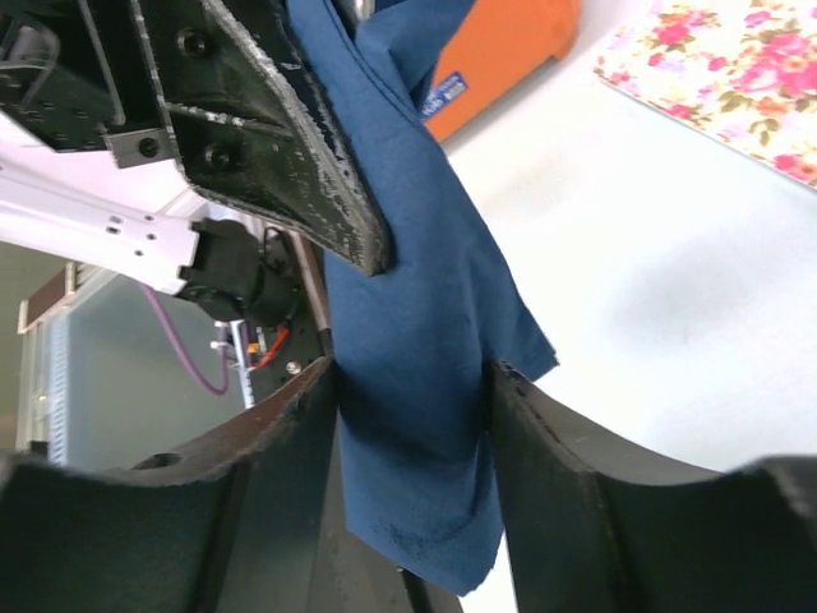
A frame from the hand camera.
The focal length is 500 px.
- At what distance from the camera does the navy paper napkin at (x=421, y=294) appear?
1. 0.071 m
2. 0.046 m
3. 0.029 m
4. 0.111 m
- 4. 0.111 m
- how far left-right is the navy paper napkin at (x=421, y=294) relative to the hand
- 0.003 m to the right
